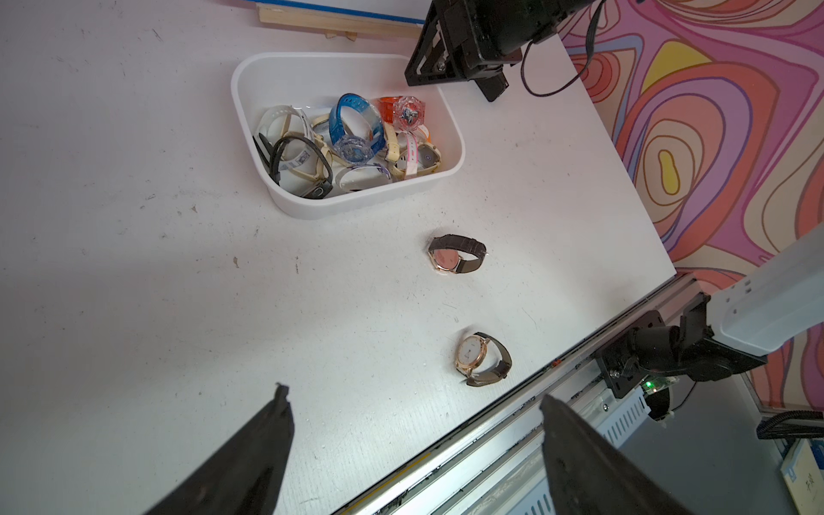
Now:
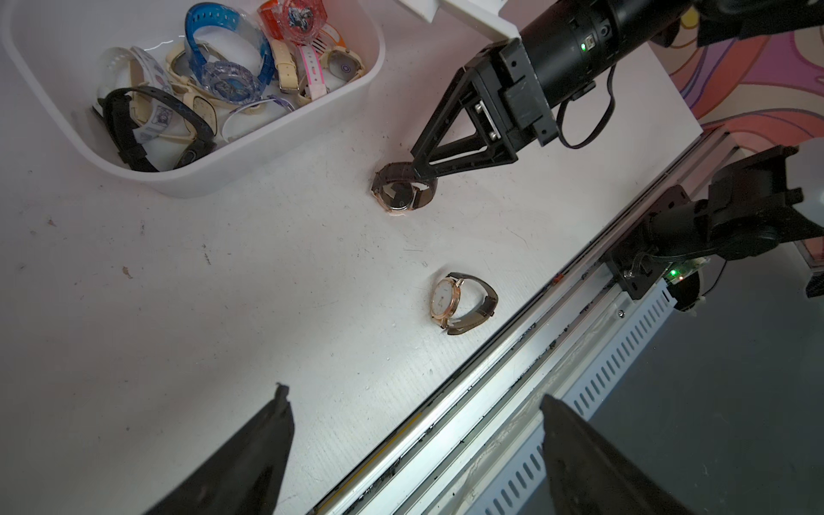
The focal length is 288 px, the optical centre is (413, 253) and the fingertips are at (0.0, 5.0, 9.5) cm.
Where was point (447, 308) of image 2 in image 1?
[473, 360]
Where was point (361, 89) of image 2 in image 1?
[442, 178]
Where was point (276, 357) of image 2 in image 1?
[329, 365]
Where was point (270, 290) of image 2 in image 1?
[336, 307]
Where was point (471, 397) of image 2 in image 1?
[475, 449]
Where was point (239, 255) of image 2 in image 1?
[320, 273]
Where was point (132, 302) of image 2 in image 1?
[232, 287]
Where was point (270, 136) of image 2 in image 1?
[376, 194]
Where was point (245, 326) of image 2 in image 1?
[311, 332]
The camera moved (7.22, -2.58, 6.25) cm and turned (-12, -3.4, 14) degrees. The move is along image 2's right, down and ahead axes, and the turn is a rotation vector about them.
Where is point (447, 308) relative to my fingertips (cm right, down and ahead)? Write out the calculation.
Same point in image 1: (473, 360)
Lens distortion: small
Without the rotation = (473, 360) rotated by (12, 3.4, -14) degrees = (504, 278)
Parallax in x = 504 − 447 = 57 px
Pixels from centre = 504 − 413 = 91 px
Depth = (focal length × move right − pixels from centre × move ahead) / parallax = (288 × 7.22 − 91 × 6.25) / 57 = (2079.36 − 568.75) / 57 = 1510.61 / 57 = 26.5 cm
Right of the camera ≈ 3.1 cm
Down from the camera ≈ 4.8 cm
Offset = (right, down, depth) − fingertips = (3.1, 4.8, 26.5) − (0.0, 5.0, 9.5) = (3.1, -0.2, 17.0) cm
Would closing now pinch that exact spot? no
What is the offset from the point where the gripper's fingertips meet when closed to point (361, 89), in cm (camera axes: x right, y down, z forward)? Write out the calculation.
Same point in image 1: (442, 178)
Lens distortion: small
Without the rotation = (442, 178) rotated by (12, 3.4, -14) degrees = (434, 101)
Parallax in x = 434 − 361 = 73 px
Pixels from centre = 434 − 413 = 21 px
Depth = (focal length × move right − pixels from centre × move ahead) / parallax = (288 × 7.22 − 21 × 6.25) / 73 = (2079.36 − 131.25) / 73 = 1948.11 / 73 = 26.7 cm
Right of the camera ≈ -4.8 cm
Down from the camera ≈ -14.3 cm
Offset = (right, down, depth) − fingertips = (-4.8, -14.3, 26.7) − (0.0, 5.0, 9.5) = (-4.8, -19.3, 17.2) cm
Would closing now pinch that exact spot? no
